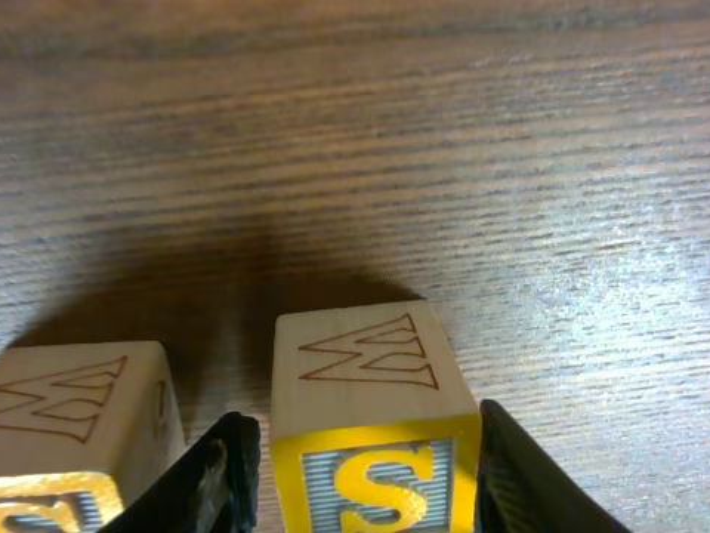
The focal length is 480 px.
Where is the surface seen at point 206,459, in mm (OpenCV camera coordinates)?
(-22, 28, 69)

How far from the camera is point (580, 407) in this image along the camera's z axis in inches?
4.38

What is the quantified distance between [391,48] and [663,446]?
116 millimetres

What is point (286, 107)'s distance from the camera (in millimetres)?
75

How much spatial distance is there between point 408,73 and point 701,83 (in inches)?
1.97

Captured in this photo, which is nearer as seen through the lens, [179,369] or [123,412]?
[123,412]

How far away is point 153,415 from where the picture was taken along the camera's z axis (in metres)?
0.082

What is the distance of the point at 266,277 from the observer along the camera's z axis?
88 millimetres

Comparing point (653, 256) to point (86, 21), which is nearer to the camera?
point (86, 21)

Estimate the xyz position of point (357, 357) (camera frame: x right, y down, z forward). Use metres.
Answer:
(0.000, 0.015, 0.079)

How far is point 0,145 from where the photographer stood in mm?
73

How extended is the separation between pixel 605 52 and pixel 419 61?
0.030 m

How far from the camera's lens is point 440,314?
9.6 centimetres

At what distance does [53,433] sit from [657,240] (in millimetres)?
110

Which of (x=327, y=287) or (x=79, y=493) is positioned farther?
(x=327, y=287)

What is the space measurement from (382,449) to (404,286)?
0.108 feet

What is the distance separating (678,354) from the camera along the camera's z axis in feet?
0.350

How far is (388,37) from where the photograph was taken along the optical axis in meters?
0.072

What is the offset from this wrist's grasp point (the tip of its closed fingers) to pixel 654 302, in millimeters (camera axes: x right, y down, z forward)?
(64, -26, 4)

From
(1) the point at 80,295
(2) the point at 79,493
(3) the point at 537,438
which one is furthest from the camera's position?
(3) the point at 537,438

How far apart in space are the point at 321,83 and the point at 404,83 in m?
0.013

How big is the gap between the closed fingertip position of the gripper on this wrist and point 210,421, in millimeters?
29

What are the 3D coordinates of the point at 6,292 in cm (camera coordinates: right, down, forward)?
(-6.2, 0.5, 8.4)

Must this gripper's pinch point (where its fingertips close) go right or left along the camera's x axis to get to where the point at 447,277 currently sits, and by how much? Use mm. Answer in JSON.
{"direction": "right", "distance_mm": 20}

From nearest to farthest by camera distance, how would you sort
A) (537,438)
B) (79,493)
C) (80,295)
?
1. (79,493)
2. (80,295)
3. (537,438)

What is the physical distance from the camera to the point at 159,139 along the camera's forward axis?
0.075m

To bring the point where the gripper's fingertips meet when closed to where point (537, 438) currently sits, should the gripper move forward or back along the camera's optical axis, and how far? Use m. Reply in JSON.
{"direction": "forward", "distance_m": 0.019}
